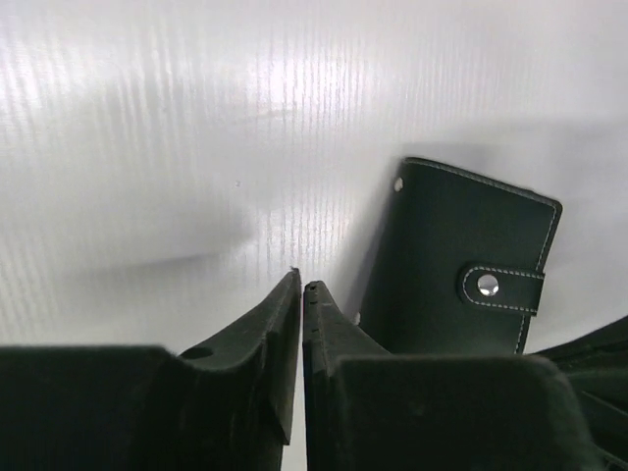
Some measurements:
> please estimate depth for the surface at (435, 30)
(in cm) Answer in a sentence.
From where the picture was taken, the surface at (435, 30) is about 18.9 cm away.
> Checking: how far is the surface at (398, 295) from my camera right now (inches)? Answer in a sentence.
In this image, the depth of the surface at (398, 295) is roughly 7.4 in.
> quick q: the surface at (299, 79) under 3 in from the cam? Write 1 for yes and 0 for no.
0
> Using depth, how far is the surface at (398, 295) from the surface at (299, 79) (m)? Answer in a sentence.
The direct distance between the surface at (398, 295) and the surface at (299, 79) works out to 0.110 m.
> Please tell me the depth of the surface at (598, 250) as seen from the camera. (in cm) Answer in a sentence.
The distance from the camera to the surface at (598, 250) is 30.9 cm.
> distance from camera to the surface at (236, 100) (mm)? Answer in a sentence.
The surface at (236, 100) lies at roughly 159 mm from the camera.
